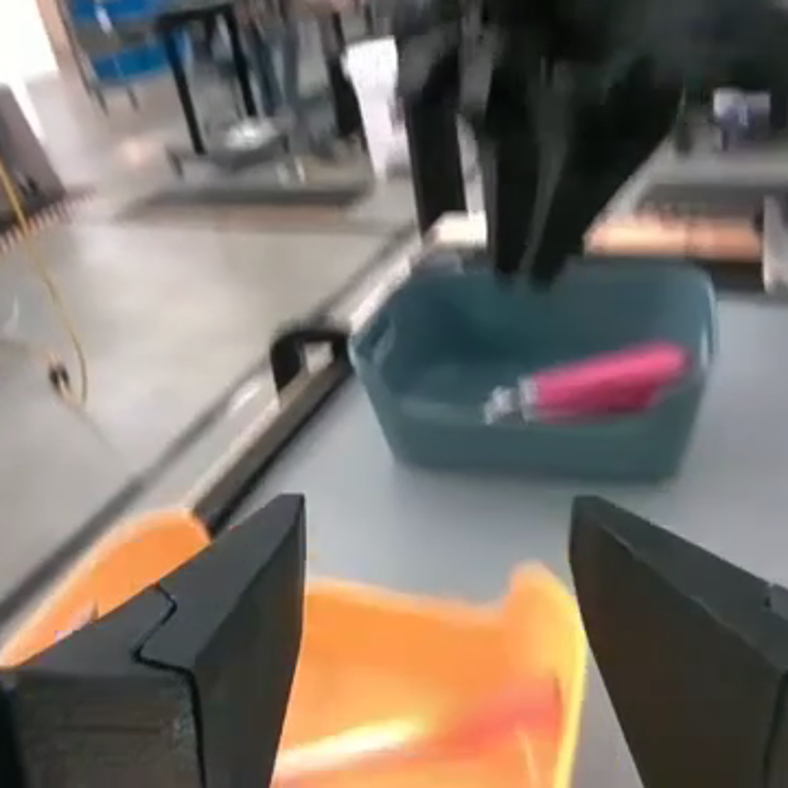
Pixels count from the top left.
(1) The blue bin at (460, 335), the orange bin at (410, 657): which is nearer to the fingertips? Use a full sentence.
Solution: Out of the blue bin at (460, 335) and the orange bin at (410, 657), the TCP is closer to the orange bin.
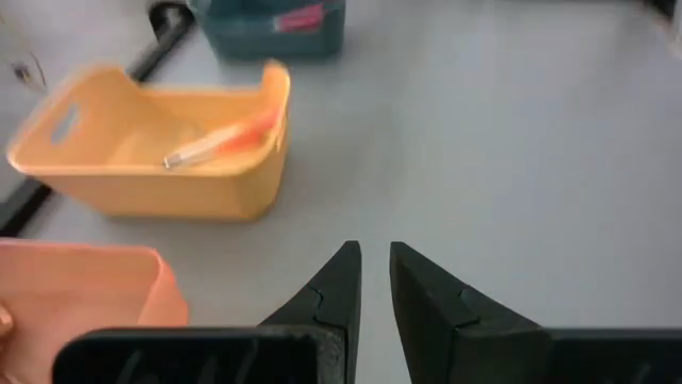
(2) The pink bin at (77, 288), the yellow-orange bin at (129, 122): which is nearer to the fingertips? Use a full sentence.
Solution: Out of the pink bin at (77, 288) and the yellow-orange bin at (129, 122), the TCP is closer to the pink bin.
